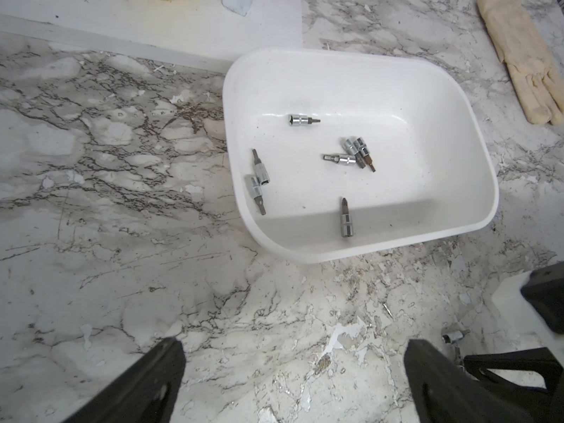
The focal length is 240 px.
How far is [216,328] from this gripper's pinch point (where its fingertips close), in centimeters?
11.8

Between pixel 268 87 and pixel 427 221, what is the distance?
0.711 ft

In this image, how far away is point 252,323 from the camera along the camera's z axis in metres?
0.198

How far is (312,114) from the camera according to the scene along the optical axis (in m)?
0.258

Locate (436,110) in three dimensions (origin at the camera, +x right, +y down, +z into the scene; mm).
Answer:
(171, -105, 256)

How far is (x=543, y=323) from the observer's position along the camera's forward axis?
13.0 cm

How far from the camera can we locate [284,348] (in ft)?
0.653

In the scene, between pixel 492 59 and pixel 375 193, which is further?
pixel 492 59

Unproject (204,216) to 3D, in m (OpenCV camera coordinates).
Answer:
(-0.067, 0.005, 0.211)

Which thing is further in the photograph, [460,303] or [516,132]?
[516,132]

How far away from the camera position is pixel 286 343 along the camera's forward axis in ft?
0.656

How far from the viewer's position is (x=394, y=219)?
0.828ft

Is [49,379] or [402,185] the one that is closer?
[49,379]

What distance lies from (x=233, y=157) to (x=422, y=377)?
0.144 m

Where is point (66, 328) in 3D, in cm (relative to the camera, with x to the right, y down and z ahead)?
(-15.0, 7.6, 17.1)

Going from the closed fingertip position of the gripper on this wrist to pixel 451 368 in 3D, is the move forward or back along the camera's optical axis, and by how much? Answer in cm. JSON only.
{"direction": "back", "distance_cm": 2.1}

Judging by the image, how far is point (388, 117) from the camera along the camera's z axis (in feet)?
0.922

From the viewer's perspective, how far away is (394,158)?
27.3cm

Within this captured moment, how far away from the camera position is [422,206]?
0.872 ft

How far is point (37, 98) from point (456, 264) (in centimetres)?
42.7

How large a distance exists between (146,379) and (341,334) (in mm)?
176

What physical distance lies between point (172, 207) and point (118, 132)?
78 millimetres

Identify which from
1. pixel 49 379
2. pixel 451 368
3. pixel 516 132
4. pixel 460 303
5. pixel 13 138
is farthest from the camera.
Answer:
pixel 516 132

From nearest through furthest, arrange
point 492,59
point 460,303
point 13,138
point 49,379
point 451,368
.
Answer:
point 451,368, point 49,379, point 13,138, point 460,303, point 492,59

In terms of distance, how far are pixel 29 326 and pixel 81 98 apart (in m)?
0.169

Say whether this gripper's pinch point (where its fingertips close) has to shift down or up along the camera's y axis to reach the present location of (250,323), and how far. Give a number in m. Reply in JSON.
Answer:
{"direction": "down", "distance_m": 0.035}

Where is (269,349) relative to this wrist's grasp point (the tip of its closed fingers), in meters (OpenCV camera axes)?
(-0.015, 0.056, 0.102)
